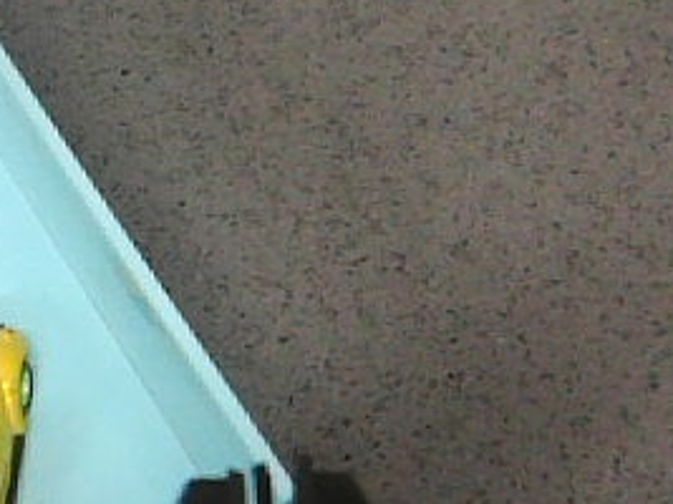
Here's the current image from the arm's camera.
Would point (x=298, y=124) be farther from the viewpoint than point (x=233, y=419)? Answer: yes
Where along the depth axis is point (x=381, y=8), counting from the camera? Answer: 453 mm
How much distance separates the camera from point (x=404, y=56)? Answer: 444 mm
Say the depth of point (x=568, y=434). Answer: 381 mm
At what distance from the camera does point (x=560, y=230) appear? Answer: 412 mm
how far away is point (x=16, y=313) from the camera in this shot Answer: 398 mm
